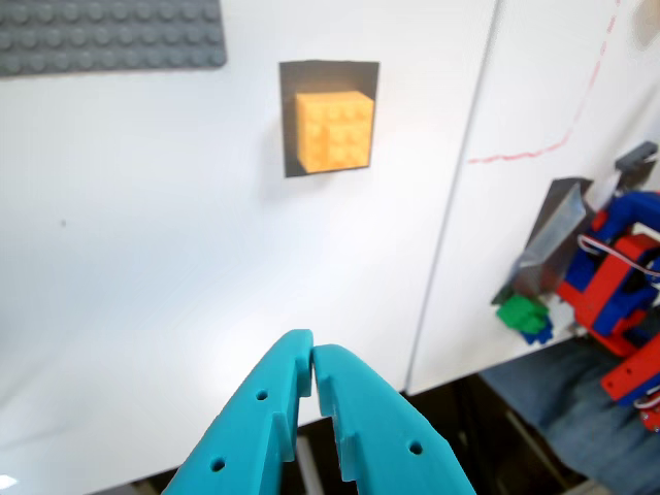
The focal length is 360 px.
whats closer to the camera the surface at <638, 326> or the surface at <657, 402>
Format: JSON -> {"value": "surface at <657, 402>"}
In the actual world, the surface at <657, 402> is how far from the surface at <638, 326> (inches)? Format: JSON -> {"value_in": 2.5}
